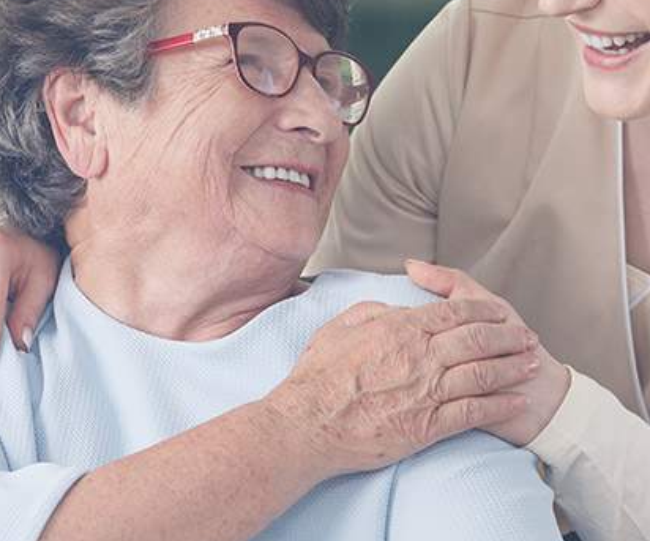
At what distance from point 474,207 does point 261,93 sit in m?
0.37

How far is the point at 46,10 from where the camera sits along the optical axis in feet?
5.83

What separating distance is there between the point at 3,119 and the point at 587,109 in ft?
1.87

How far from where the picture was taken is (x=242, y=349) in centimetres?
172

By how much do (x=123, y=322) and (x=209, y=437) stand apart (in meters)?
0.24

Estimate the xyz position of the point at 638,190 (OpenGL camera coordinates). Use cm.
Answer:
(30, 8, -196)

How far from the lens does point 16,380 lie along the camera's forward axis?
1.69 meters

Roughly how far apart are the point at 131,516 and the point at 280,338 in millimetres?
275

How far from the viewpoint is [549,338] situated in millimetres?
1971

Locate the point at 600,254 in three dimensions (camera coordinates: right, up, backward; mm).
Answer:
(264, 15, -1941)

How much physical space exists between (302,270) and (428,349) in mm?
276

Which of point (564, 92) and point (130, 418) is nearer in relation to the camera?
point (130, 418)

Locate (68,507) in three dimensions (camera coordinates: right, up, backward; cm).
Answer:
(-20, -18, -152)

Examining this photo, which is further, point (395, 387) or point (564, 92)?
point (564, 92)

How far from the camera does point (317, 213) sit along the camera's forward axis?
1.75 metres

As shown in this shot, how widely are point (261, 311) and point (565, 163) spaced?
1.24ft

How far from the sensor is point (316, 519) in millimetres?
1640

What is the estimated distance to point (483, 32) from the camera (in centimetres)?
204

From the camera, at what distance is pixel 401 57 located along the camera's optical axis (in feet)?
6.83

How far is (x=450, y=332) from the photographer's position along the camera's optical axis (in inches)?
63.6

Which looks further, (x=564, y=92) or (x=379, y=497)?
(x=564, y=92)
